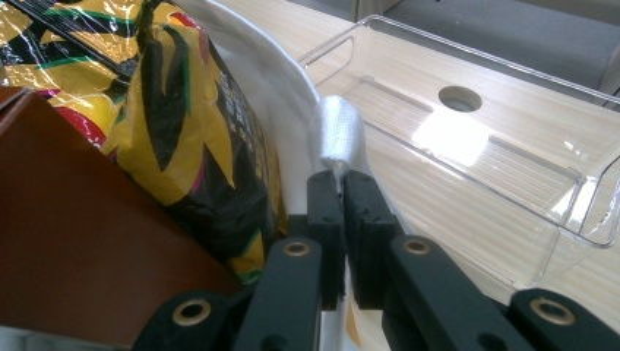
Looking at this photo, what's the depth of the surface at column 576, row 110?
0.362 m.
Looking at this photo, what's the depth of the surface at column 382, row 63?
0.422 m.
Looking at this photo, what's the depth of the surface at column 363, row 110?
0.366 m.
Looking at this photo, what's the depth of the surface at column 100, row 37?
0.137 m.
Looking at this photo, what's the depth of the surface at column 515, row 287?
0.237 m.
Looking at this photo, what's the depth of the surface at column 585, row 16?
1.122 m.
